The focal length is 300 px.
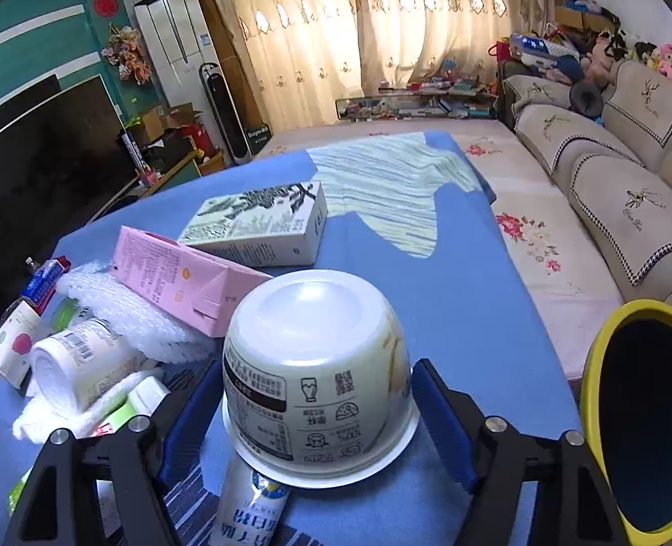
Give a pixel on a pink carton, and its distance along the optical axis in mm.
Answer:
(174, 280), 156 mm

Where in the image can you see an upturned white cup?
[315, 358]

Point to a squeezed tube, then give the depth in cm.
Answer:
(247, 519), 8.8 cm

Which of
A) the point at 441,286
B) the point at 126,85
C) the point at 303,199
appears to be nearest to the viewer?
the point at 441,286

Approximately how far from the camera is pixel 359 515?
0.102 meters

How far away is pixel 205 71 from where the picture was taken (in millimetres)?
1707

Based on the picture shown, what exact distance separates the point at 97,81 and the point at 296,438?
2.226 metres

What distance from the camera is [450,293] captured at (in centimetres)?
18.2

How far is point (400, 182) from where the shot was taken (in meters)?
0.269

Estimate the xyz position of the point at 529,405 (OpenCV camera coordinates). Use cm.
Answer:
(10.2, 6.7, 12.1)

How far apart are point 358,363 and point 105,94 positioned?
2.222 meters

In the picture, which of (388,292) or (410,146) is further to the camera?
(410,146)

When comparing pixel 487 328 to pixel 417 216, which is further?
pixel 417 216

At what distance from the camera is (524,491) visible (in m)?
0.091

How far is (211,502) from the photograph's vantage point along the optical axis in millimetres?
110

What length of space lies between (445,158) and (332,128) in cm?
211.2

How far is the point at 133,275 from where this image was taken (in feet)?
0.549

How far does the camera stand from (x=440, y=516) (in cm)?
9.4

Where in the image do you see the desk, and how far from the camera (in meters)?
(467,309), 0.171 meters

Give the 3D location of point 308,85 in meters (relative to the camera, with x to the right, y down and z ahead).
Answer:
(-0.220, -1.672, 2.290)

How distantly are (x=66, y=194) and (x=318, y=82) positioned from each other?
2154 millimetres

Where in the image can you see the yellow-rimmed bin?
(648, 426)
